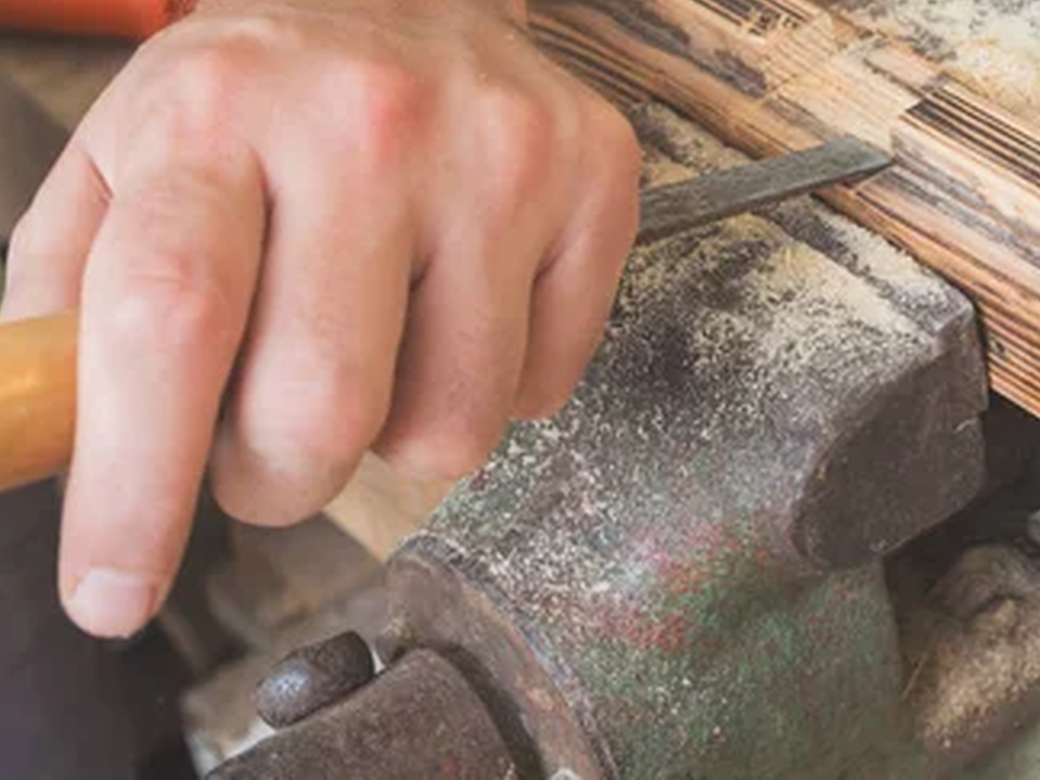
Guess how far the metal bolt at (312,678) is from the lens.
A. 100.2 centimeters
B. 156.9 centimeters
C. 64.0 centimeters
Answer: C.
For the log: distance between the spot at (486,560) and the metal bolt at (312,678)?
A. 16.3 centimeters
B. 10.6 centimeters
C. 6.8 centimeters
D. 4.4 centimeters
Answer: D.
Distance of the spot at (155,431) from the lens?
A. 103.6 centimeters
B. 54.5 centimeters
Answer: B.
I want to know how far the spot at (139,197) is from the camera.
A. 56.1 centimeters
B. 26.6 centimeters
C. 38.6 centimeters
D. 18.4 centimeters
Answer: A.
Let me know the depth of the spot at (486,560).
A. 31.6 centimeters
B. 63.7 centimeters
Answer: B.
